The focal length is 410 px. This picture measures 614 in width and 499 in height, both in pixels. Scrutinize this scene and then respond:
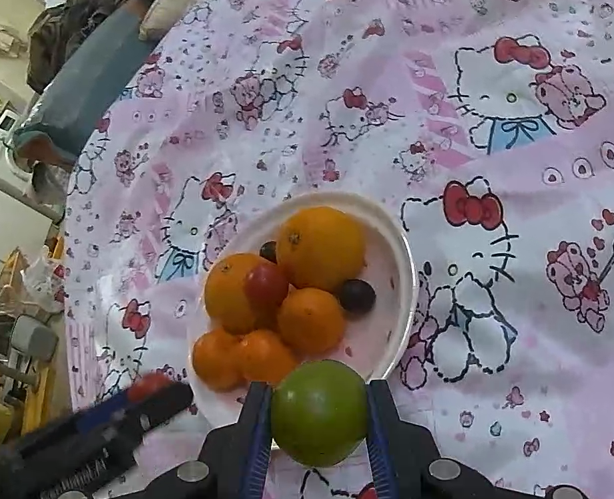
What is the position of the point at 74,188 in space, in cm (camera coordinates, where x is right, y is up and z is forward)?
(-32.3, 9.2, 50.7)

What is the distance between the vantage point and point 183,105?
0.551 meters

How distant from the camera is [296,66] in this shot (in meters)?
0.455

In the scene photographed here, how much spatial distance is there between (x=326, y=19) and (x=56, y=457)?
0.494 metres

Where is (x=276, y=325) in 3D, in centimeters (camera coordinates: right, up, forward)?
(-2.1, -5.2, 28.0)

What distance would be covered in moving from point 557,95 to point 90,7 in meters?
0.933

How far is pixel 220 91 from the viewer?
0.466m

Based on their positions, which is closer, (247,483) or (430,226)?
(247,483)

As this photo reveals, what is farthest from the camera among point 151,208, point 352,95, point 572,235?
point 151,208

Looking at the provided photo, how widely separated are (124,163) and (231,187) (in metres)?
0.221

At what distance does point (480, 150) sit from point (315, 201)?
0.438 ft

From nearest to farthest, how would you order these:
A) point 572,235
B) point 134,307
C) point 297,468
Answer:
1. point 572,235
2. point 297,468
3. point 134,307

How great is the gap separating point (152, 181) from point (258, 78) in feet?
0.584

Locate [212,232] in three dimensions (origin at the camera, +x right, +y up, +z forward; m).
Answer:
(-0.093, 0.017, 0.398)

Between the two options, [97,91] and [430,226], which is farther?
[97,91]

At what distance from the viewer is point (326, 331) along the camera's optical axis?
261 millimetres

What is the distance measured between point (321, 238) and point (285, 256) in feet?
0.093

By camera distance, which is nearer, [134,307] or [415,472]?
[415,472]

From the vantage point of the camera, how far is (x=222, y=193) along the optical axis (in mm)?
416

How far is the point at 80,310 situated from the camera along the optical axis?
19.11 inches

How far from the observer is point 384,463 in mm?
82

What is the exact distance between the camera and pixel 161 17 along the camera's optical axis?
28.72 inches

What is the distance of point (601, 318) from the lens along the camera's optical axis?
178 millimetres
